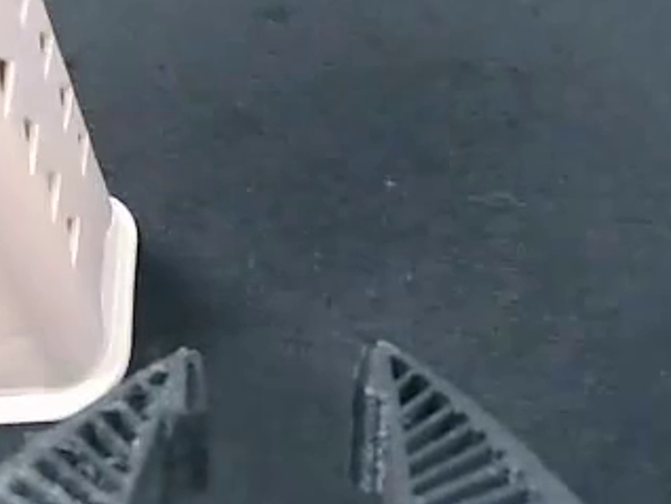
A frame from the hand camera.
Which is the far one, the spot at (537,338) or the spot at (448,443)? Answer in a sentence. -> In terms of distance to the camera, between the spot at (537,338) and the spot at (448,443) the larger belongs to the spot at (537,338).
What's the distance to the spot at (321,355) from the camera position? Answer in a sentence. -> The camera sees the spot at (321,355) at a depth of 233 mm.
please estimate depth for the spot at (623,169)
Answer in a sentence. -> The depth at the spot at (623,169) is 259 mm.
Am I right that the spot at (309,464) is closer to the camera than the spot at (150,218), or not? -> yes
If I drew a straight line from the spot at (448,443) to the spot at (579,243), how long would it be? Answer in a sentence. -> Measured in 3D, the distance from the spot at (448,443) to the spot at (579,243) is 147 mm.
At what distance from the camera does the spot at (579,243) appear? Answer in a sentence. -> From where the picture was taken, the spot at (579,243) is about 247 mm away.
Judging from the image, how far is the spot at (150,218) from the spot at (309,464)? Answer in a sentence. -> The real-world distance between the spot at (150,218) and the spot at (309,464) is approximately 84 mm.
